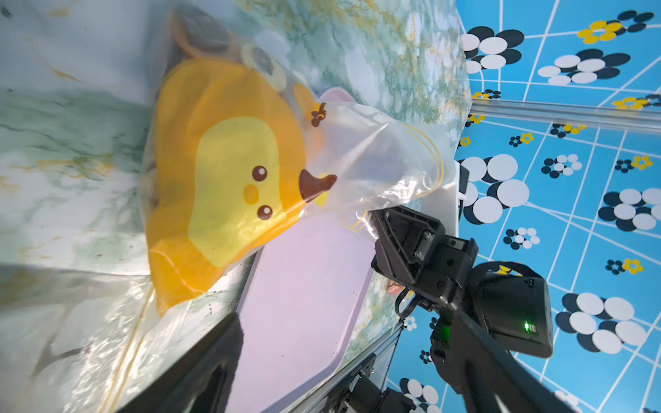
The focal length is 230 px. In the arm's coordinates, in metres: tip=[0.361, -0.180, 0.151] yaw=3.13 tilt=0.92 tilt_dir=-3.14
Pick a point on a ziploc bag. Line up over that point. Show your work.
Ziploc bag: pixel (258, 157)
Spot straight below the gripper: (192, 215)
Error right in the image ≈ 0.015 m
Error up in the image ≈ 0.051 m
Image right, in the arm's axes = (cos(yaw), sin(yaw)) = (cos(3.13), sin(3.13)) = (-1.000, 0.012)
Image up, in the arm's axes = (-sin(yaw), cos(yaw)) = (-0.012, -1.000)
Move = error right × image right + error up × image up = 0.015 × (-1.000, 0.012) + 0.051 × (-0.012, -1.000) = (-0.016, -0.051) m
Target = tip + move = (0.361, -0.180) + (-0.016, -0.051) = (0.345, -0.231) m
Length of the move = √((-0.016)² + (-0.051)²) = 0.053 m
Lined up to begin with (within 0.02 m)? 0.053 ≥ 0.02, so no
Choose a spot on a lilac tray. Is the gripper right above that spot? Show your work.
Lilac tray: pixel (311, 273)
Spot straight below the gripper: (192, 215)
Error right in the image ≈ 0.110 m
Error up in the image ≈ -0.135 m
Image right, in the arm's axes = (cos(yaw), sin(yaw)) = (cos(3.13), sin(3.13)) = (-1.000, 0.012)
Image up, in the arm's axes = (-sin(yaw), cos(yaw)) = (-0.012, -1.000)
Move = error right × image right + error up × image up = 0.110 × (-1.000, 0.012) + (-0.135) × (-0.012, -1.000) = (-0.108, 0.136) m
Target = tip + move = (0.361, -0.180) + (-0.108, 0.136) = (0.253, -0.044) m
Length of the move = √((-0.108)² + 0.136²) = 0.174 m
Lined up (within 0.02 m)? 0.174 ≥ 0.02, so no
